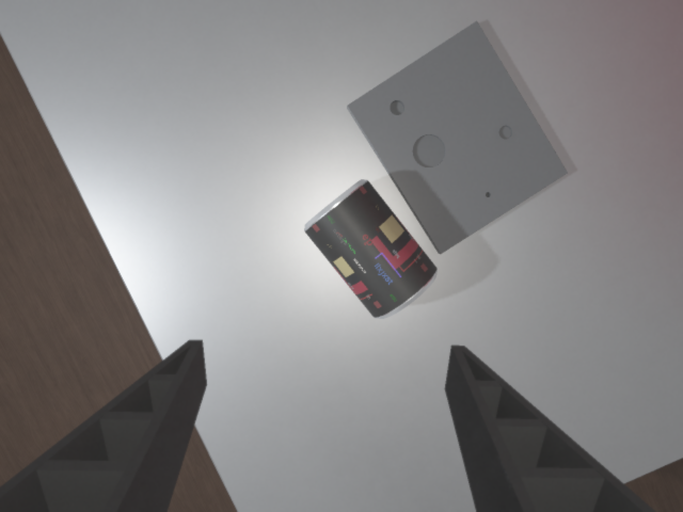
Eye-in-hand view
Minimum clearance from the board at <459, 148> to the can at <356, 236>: 2.0cm
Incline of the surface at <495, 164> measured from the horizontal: 0 degrees
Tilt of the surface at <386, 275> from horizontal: 6 degrees
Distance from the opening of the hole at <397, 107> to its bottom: 0.7cm
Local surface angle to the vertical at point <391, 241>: 62 degrees
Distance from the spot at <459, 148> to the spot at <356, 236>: 14.4cm
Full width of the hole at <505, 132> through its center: 1.3cm
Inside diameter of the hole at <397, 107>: 1.4cm
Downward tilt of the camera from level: 86 degrees
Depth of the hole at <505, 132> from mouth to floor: 0.4cm
